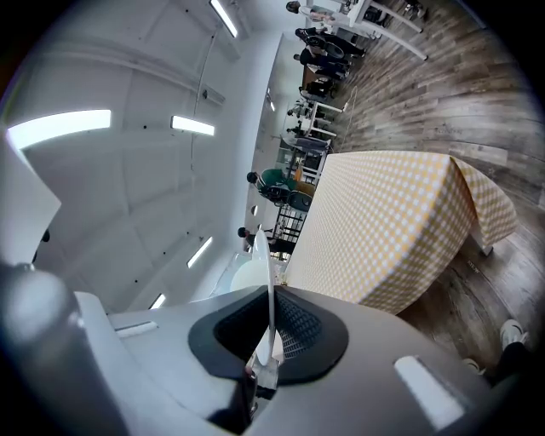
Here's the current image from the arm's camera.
Which one's nearer, the spot at (346, 124) or the spot at (241, 172)?
Options: the spot at (346, 124) | the spot at (241, 172)
Answer: the spot at (346, 124)
Which one's nearer, the spot at (220, 181) or the spot at (251, 140)?
Options: the spot at (251, 140) | the spot at (220, 181)
Answer: the spot at (251, 140)
How far does the camera sit from the spot at (196, 159)?
Options: 9.76 meters | 5.53 meters | 1.77 meters | 3.13 meters
Answer: 3.13 meters
